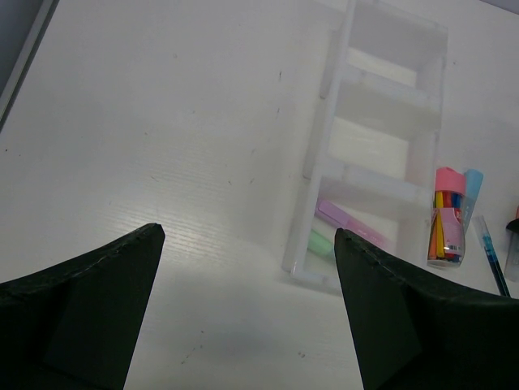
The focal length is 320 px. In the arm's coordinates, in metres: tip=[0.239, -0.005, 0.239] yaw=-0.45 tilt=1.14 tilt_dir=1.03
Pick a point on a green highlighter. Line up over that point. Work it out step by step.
Green highlighter: at (319, 245)
Going straight down, the gripper lands at: (213, 260)
Gap right in the picture ≈ 0.125 m
Gap up in the picture ≈ 0.019 m
Picture right, in the arm's axes = (cos(yaw), sin(yaw)) = (cos(-0.45), sin(-0.45)) = (0.900, -0.435)
Picture up, in the arm's axes = (-sin(yaw), cos(yaw)) = (0.435, 0.900)
Move = gap right · picture right + gap up · picture up = 0.125 · (0.900, -0.435) + 0.019 · (0.435, 0.900) = (0.121, -0.037) m
Goal = tip + move = (0.239, -0.005) + (0.121, -0.037) = (0.360, -0.042) m
Length of the move = √(0.121² + (-0.037)²) = 0.127 m
Lined up before moving (within 0.02 m)? 0.127 ≥ 0.02, so no
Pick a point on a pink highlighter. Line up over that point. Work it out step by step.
Pink highlighter: at (327, 211)
Going straight down, the gripper lands at: (213, 260)
Gap right in the picture ≈ 0.133 m
Gap up in the picture ≈ 0.060 m
Picture right, in the arm's axes = (cos(yaw), sin(yaw)) = (cos(-0.45), sin(-0.45)) = (0.900, -0.435)
Picture up, in the arm's axes = (-sin(yaw), cos(yaw)) = (0.435, 0.900)
Move = gap right · picture right + gap up · picture up = 0.133 · (0.900, -0.435) + 0.060 · (0.435, 0.900) = (0.146, -0.004) m
Goal = tip + move = (0.239, -0.005) + (0.146, -0.004) = (0.385, -0.009) m
Length of the move = √(0.146² + (-0.004)²) = 0.146 m
Lined up before moving (within 0.02 m)? 0.146 ≥ 0.02, so no
